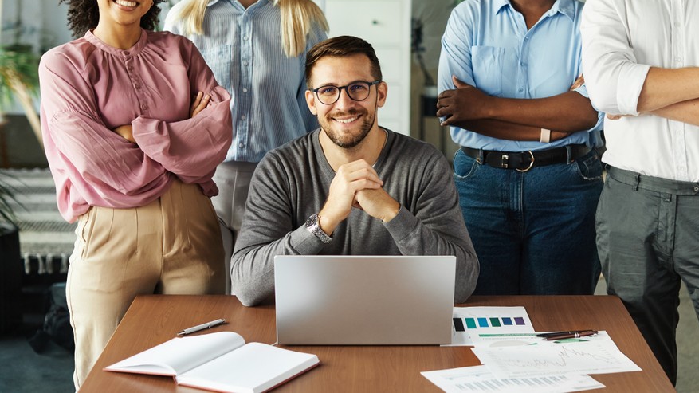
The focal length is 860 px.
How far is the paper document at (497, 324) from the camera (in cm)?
184.4
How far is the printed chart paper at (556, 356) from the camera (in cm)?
166.6
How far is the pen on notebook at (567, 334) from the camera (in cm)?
177.5
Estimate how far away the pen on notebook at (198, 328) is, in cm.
180.8
